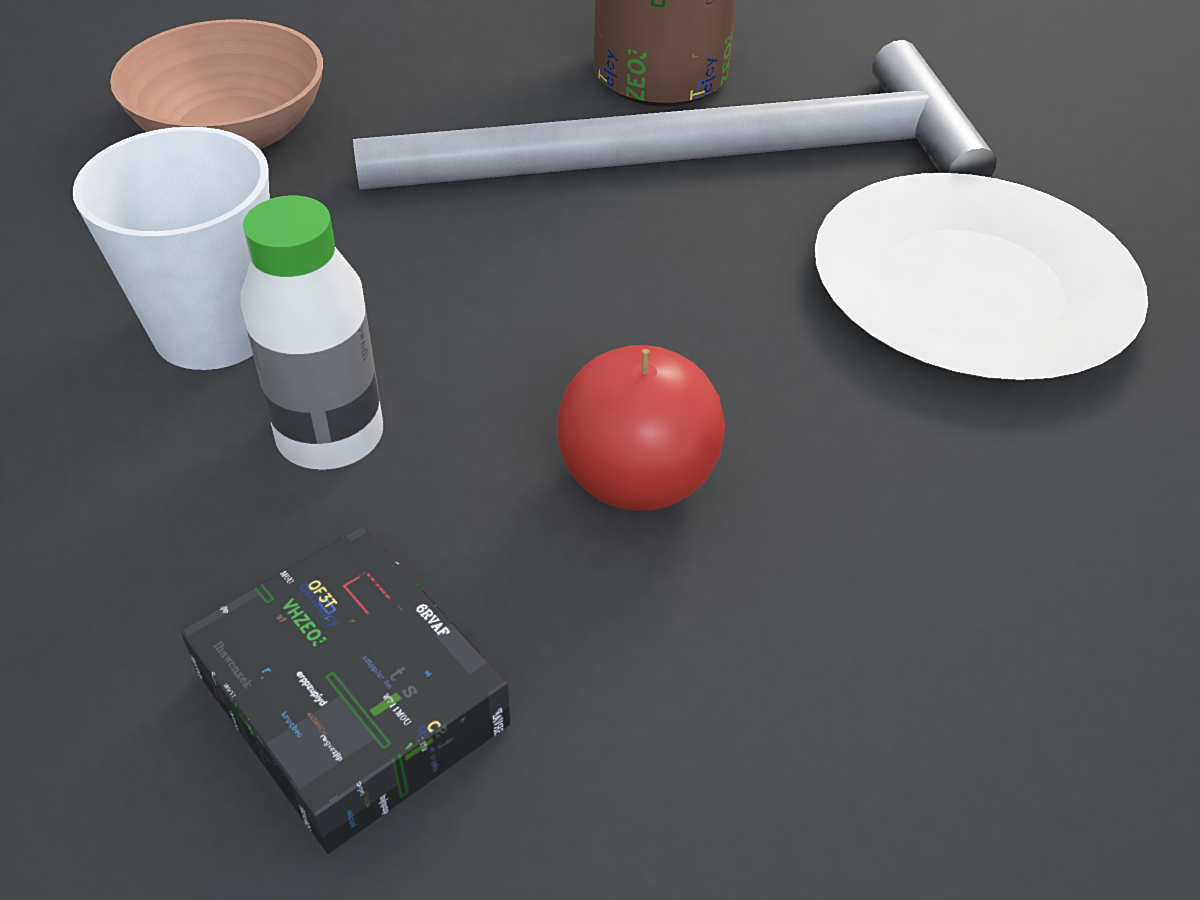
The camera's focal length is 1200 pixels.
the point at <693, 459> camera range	0.437 m
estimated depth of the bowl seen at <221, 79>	0.660 m
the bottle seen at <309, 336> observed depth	0.429 m
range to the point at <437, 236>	0.586 m
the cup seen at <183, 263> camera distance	0.466 m
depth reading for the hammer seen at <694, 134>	0.617 m
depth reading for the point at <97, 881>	0.364 m
